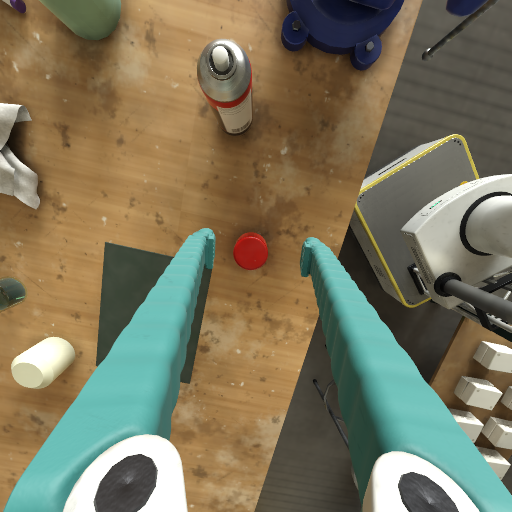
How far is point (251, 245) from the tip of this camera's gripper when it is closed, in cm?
10.7

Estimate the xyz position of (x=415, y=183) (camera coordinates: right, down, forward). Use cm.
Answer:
(69.2, -31.5, 98.8)

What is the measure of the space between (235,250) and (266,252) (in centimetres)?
5.6

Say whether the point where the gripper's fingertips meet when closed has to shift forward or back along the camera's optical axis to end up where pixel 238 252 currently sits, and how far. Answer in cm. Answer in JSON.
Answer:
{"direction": "forward", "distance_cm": 10.9}

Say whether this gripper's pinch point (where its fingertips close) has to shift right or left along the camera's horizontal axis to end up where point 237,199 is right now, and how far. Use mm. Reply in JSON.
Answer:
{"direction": "left", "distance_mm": 39}

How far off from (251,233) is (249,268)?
0.227 ft

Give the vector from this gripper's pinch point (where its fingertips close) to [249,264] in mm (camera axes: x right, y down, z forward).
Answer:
(-15, 22, 114)

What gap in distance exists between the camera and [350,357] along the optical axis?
90 mm

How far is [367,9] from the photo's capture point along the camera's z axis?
340 millimetres

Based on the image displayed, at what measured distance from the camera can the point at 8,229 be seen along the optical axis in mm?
452

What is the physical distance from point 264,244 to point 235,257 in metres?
0.06

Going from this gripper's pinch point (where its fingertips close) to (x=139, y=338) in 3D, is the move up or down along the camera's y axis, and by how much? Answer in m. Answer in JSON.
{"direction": "down", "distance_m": 0.036}

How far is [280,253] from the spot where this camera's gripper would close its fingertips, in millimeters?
169

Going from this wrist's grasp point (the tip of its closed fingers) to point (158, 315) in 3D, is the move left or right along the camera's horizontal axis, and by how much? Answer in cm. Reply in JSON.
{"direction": "left", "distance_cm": 4.6}

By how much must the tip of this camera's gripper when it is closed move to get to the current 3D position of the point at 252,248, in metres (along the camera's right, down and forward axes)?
(-0.009, -0.007, 0.107)

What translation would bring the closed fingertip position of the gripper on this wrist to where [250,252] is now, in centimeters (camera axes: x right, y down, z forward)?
(-1.3, 0.0, 10.9)

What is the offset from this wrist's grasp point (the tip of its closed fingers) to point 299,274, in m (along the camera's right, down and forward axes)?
(0.088, 0.045, 0.174)

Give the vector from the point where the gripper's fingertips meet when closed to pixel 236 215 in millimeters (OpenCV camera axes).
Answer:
(-41, -73, 144)

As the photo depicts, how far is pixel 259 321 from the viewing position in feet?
1.65

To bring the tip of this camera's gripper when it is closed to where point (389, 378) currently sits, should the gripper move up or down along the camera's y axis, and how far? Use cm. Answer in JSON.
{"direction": "down", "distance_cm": 4.7}
